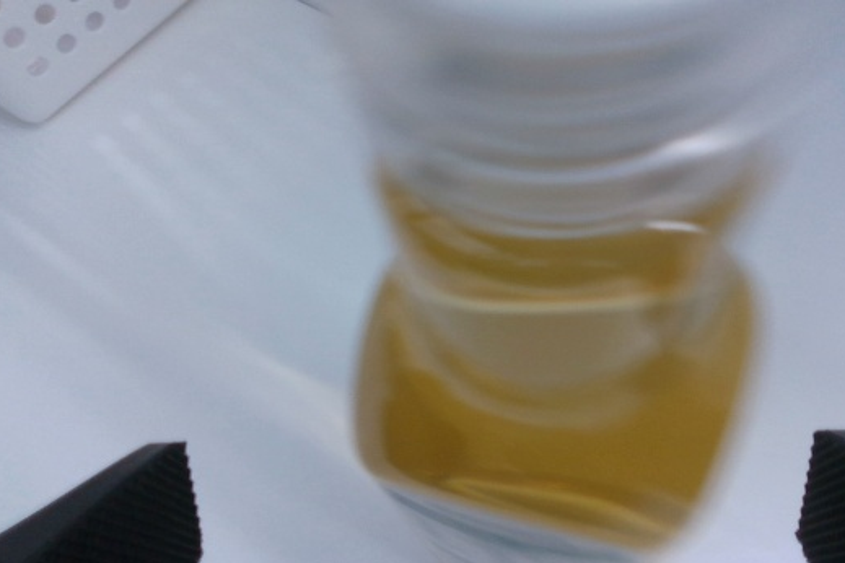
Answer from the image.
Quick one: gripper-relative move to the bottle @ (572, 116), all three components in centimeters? 3.3cm right; 3.7cm up; 21.0cm forward
